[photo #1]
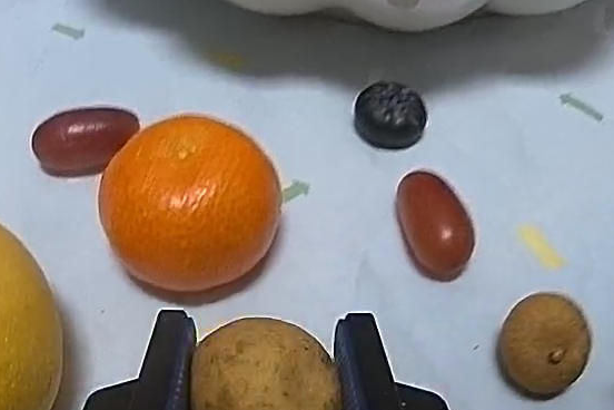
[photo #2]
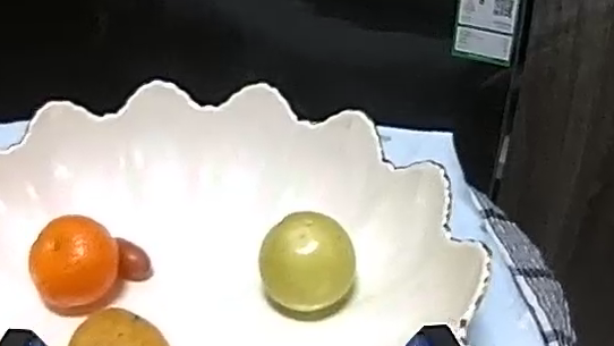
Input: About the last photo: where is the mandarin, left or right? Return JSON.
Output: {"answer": "left"}
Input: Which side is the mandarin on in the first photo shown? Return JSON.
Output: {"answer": "left"}
